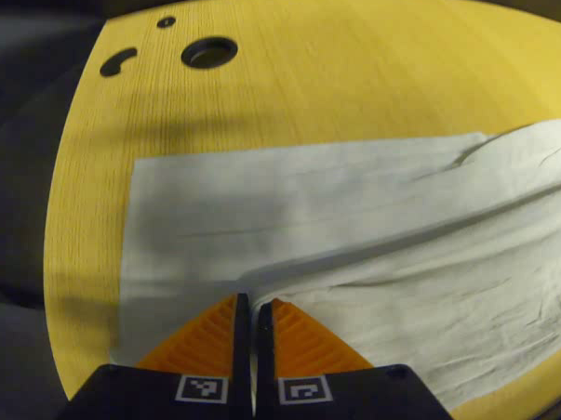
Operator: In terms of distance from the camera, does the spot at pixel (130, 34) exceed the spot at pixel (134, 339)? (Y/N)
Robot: Y
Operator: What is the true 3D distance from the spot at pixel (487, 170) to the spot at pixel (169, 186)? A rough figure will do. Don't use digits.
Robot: Two hundred twenty-five millimetres
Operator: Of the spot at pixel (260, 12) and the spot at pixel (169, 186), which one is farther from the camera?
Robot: The spot at pixel (260, 12)
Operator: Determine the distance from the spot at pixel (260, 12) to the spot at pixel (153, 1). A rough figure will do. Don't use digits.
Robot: One hundred thirty-six millimetres
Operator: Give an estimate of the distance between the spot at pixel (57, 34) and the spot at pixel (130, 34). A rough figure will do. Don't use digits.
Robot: One hundred six millimetres
